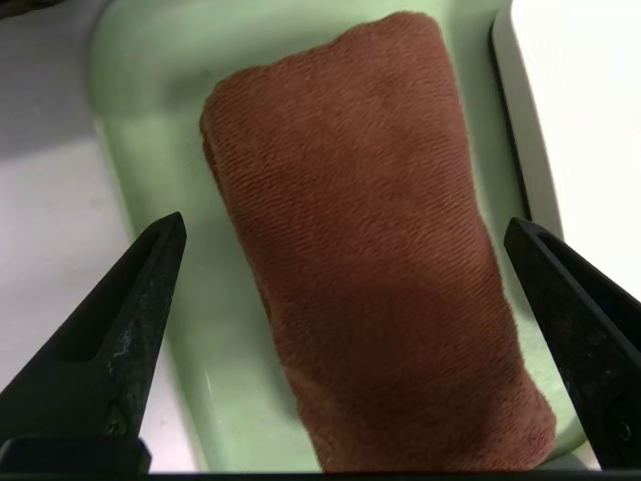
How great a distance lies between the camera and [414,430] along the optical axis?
4.42 inches

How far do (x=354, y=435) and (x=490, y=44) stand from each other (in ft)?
0.470

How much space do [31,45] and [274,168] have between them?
11.9 centimetres

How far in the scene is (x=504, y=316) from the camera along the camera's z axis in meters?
0.117

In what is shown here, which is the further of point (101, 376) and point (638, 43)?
point (638, 43)

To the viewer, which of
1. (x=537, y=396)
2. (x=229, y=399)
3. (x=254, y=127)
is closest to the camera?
(x=254, y=127)

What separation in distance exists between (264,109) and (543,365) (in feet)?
0.497

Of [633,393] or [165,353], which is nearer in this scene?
[633,393]

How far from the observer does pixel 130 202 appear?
0.160 meters

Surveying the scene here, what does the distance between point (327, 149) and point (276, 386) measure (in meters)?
0.105

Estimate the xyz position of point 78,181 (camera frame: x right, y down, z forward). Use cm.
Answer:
(-9.1, -2.2, 15.8)

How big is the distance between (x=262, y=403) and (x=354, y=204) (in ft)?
0.337

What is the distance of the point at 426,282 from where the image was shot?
107 millimetres

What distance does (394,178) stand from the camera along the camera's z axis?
0.104m

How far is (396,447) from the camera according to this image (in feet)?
0.372

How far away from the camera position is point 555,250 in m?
0.106

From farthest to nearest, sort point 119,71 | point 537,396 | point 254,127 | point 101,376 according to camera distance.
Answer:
1. point 119,71
2. point 537,396
3. point 254,127
4. point 101,376

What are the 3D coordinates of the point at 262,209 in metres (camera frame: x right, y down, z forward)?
(-0.015, -0.008, 0.109)

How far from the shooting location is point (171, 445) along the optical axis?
0.558 ft

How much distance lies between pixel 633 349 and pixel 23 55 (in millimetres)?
200

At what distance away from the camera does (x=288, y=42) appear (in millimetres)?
155

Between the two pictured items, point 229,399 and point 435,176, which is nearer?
point 435,176

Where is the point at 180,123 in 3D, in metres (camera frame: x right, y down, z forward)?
(-0.051, -0.043, 0.156)
